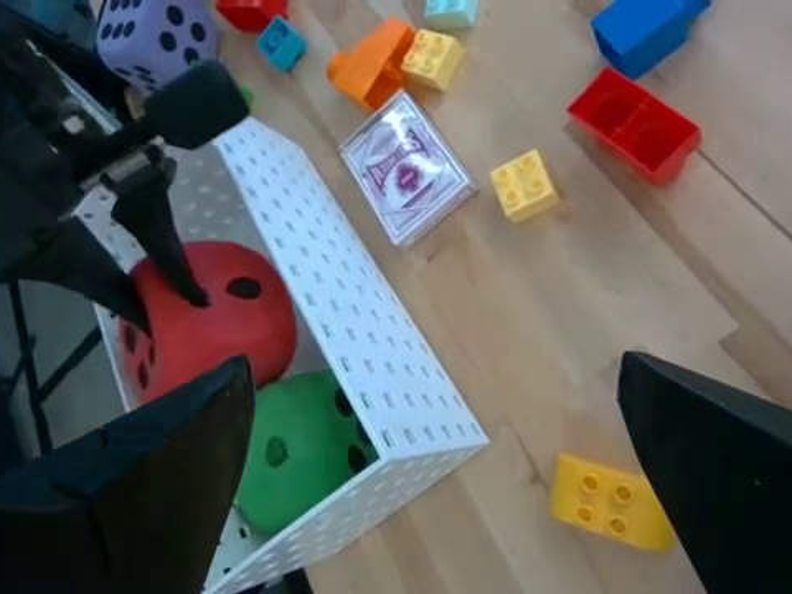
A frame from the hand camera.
1. After rotating the image 180 degrees, does the blue block @ [281, 43] appear to the left of the yellow block @ [604, 502]?
no
2. Rotating the picture 90 degrees counterclockwise, which would sit farther right, the yellow block @ [604, 502] or the blue block @ [281, 43]?
the yellow block
3. If you crop this photo from the bottom edge upward, is the red block @ [641, 129] the last of the two to be cut away, compared with the yellow block @ [604, 502]?
yes
4. If I exchange the positions of the yellow block @ [604, 502] and the blue block @ [281, 43], which way does the yellow block @ [604, 502] travel in this photo, left or right?
left
5. Turn this photo upside down. Is the gripper then to the left or right of the red block @ [641, 129]?
right
